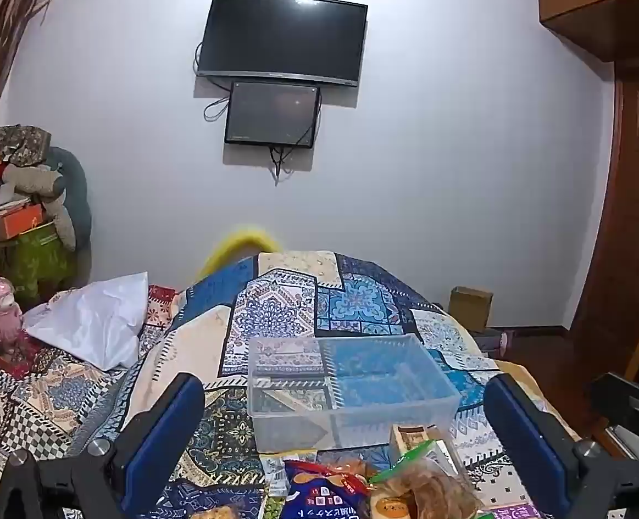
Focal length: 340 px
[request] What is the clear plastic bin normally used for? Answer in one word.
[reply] Storage
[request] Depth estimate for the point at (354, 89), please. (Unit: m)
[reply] 1.42 metres from the camera.
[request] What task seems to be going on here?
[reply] It looks like the robot is about to pack the snack packets into the clear bin.
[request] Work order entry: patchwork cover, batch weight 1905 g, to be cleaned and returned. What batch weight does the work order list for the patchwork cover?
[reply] 1905 g
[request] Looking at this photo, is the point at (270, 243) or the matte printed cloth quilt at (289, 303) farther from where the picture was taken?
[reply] The point at (270, 243), by depth.
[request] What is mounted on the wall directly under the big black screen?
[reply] A smaller dark flat panel is mounted under the big screen.
